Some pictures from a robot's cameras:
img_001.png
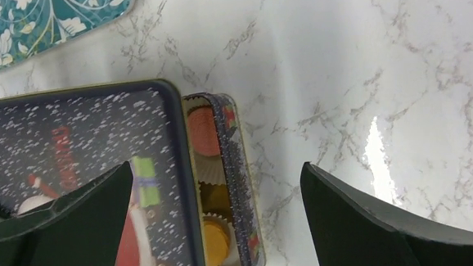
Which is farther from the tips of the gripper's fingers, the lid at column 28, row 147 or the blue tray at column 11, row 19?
blue tray
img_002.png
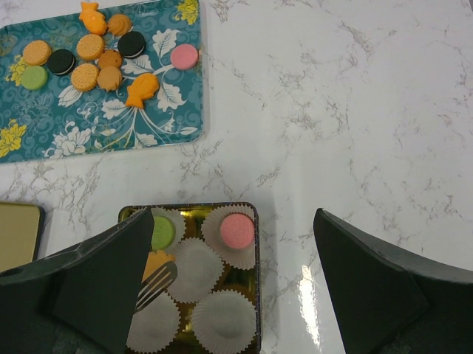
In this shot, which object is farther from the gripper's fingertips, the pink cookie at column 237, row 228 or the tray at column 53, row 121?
tray
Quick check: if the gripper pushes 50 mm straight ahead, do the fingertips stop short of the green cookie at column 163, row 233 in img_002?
Yep.
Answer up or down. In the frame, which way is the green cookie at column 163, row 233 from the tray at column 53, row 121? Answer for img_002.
down
